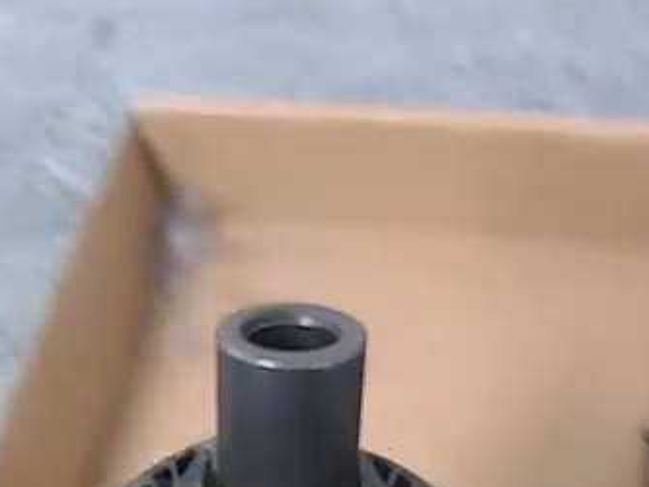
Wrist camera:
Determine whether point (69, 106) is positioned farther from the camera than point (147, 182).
yes

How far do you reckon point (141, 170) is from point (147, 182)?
0.4 cm

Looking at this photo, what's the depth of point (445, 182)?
22.9 cm

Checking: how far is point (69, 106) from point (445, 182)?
15.2 cm

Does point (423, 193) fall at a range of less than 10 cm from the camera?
no

